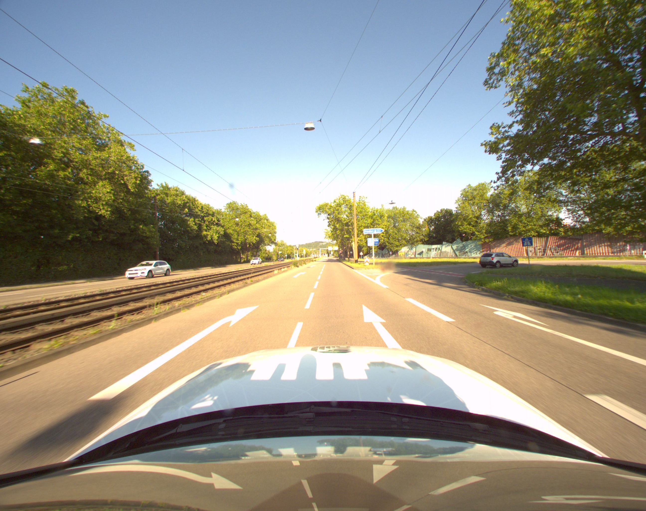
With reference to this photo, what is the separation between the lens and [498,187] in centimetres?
1389

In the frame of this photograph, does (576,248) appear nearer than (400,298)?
No

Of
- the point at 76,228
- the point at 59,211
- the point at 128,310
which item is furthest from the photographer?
the point at 76,228

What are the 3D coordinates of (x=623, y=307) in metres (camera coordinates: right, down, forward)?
(6.75, 1.20, 5.50)

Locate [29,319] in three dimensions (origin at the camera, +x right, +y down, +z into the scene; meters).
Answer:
(-7.58, 1.66, 6.15)

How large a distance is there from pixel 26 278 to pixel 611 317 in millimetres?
35676

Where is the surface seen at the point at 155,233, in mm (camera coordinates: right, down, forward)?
(-23498, -2804, 33093)

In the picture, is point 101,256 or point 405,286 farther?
point 101,256

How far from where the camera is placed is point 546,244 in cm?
4684

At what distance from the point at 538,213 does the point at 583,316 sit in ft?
181

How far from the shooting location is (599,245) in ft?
133

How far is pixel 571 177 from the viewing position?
14618mm

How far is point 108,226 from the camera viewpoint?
90.0 feet

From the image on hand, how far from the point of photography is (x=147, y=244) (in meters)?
34.4

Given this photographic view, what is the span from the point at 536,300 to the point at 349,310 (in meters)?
5.92

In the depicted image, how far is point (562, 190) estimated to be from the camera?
4620cm

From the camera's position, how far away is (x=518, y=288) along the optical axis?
28.2ft

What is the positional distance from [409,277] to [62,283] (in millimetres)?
30039

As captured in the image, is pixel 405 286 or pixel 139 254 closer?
pixel 405 286

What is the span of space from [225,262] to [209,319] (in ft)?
207

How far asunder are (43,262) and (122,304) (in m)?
24.3

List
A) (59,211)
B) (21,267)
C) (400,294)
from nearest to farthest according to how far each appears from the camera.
(400,294)
(21,267)
(59,211)

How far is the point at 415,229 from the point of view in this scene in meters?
76.9
